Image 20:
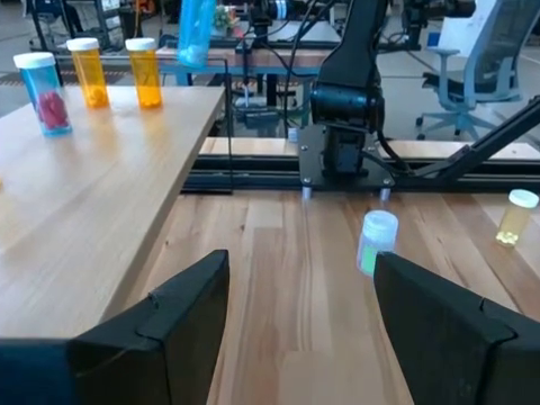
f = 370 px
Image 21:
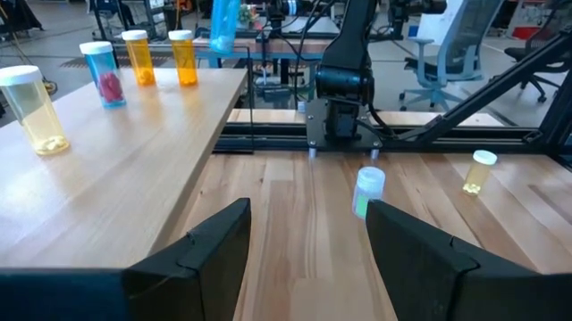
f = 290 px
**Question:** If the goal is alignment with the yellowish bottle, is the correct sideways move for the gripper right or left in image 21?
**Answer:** left

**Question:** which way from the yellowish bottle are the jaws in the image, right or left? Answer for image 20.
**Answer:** right

